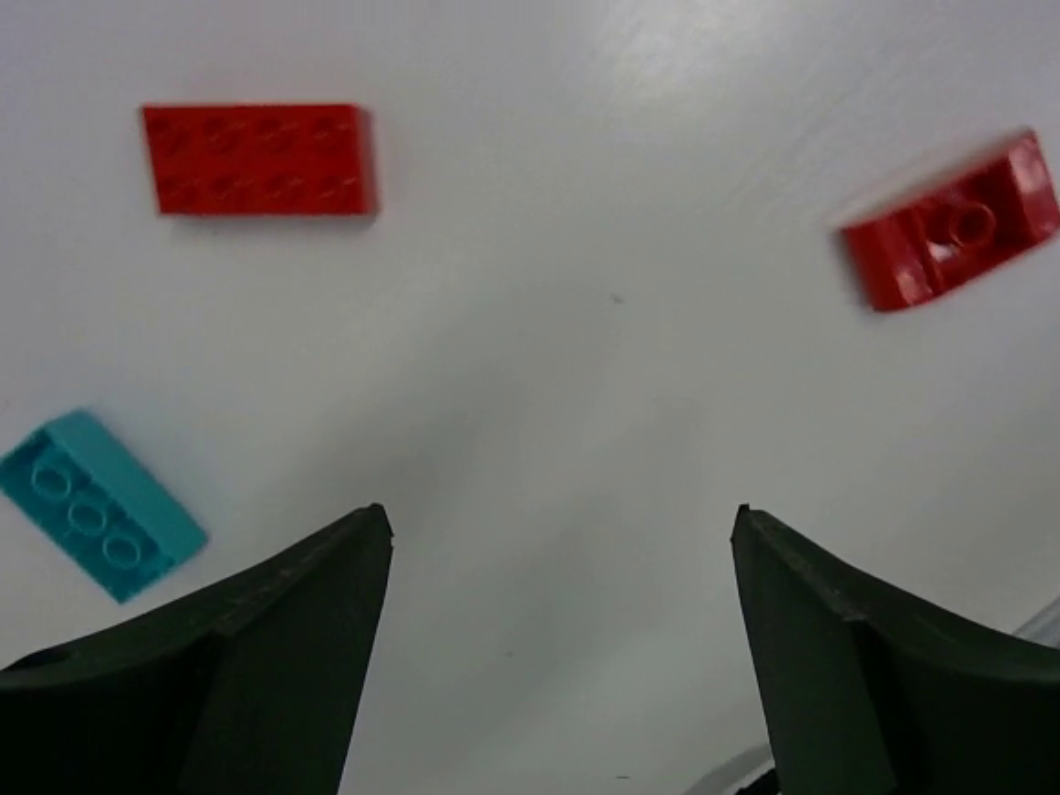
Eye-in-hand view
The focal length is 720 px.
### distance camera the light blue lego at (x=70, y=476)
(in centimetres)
Its depth is about 24 centimetres.

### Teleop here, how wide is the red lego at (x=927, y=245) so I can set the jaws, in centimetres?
3 centimetres

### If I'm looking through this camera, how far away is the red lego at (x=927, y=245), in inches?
Maybe 8 inches.

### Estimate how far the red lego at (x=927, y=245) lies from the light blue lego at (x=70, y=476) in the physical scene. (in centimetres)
Somewhere around 29 centimetres.

